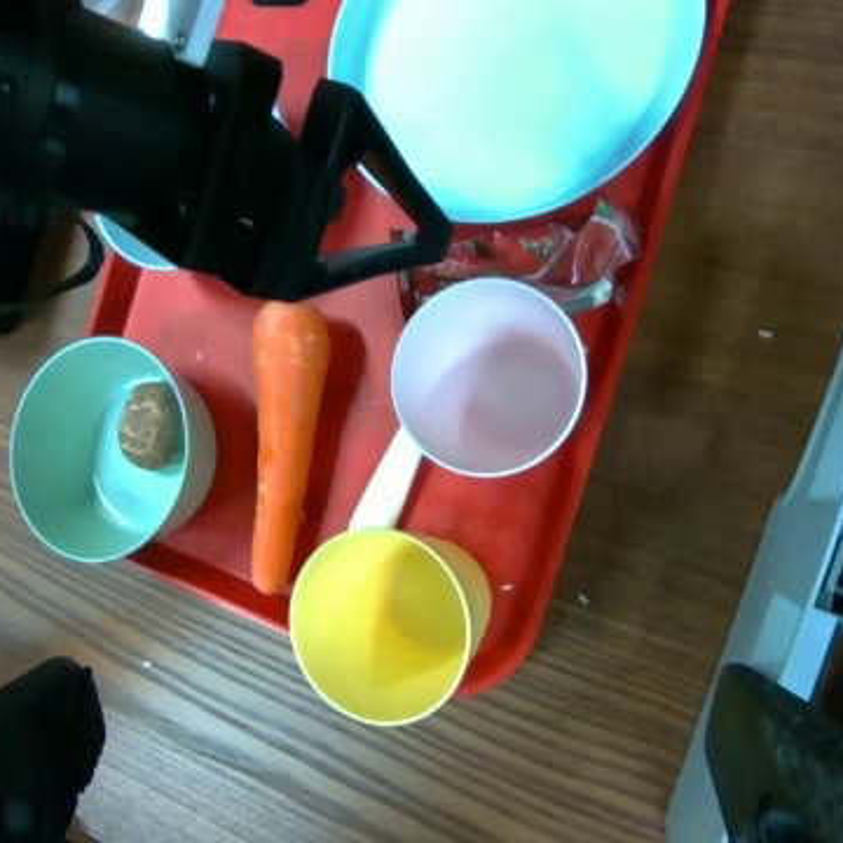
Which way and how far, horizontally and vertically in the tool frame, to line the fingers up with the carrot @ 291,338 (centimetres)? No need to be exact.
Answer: 5 cm left, then 5 cm down
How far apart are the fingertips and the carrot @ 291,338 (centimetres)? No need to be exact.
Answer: ~29 cm
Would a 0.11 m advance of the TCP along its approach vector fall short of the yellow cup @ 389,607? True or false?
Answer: true
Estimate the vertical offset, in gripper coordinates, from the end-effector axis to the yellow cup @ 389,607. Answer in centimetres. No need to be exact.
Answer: 16 cm down
